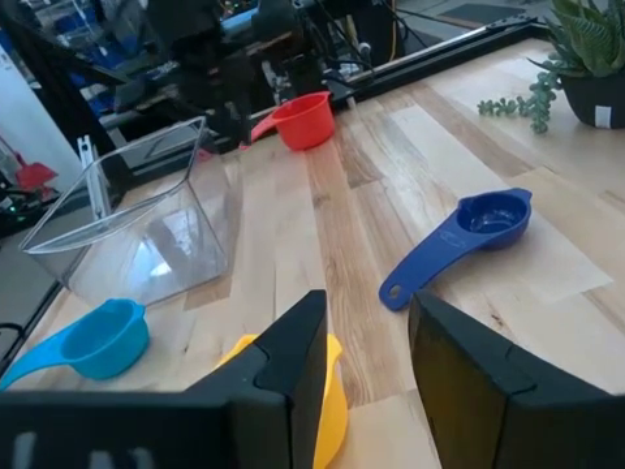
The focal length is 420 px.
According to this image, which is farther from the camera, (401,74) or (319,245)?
(401,74)

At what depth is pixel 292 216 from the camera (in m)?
0.455

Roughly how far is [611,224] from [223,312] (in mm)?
305

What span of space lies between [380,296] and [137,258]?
0.225 meters

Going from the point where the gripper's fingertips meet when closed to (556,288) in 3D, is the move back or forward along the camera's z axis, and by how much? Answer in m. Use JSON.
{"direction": "forward", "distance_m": 0.152}

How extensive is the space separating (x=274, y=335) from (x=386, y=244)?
0.950ft

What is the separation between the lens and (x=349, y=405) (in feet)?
0.803

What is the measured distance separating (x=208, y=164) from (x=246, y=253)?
108 millimetres

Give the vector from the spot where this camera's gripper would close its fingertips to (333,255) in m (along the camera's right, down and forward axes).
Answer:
(0.004, 0.000, 0.263)

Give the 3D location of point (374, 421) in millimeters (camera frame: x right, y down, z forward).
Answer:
(34, 104, 232)

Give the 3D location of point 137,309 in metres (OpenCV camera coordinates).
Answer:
(-0.147, 0.063, 0.359)

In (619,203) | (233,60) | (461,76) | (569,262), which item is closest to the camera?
(569,262)

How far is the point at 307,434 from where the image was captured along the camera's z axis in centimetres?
7.5

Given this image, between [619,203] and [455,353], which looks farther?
[619,203]

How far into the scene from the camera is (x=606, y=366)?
20.9 cm

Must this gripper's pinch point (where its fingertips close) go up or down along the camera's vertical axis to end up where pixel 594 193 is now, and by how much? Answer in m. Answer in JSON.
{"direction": "up", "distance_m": 0.051}

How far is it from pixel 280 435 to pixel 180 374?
294 mm

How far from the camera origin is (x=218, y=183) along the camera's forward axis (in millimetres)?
478

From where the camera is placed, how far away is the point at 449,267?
0.309m

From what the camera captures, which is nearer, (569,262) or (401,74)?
(569,262)

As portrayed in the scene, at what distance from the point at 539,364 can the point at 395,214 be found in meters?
0.331

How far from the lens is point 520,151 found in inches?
15.87

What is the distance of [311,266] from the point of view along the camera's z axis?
37.2cm

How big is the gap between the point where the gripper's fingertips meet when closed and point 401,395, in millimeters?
154

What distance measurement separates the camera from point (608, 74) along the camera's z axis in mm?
336

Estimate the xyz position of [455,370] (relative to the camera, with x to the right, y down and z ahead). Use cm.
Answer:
(2.5, 2.4, 7.3)

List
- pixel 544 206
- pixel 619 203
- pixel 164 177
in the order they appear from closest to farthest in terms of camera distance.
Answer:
pixel 619 203 < pixel 544 206 < pixel 164 177
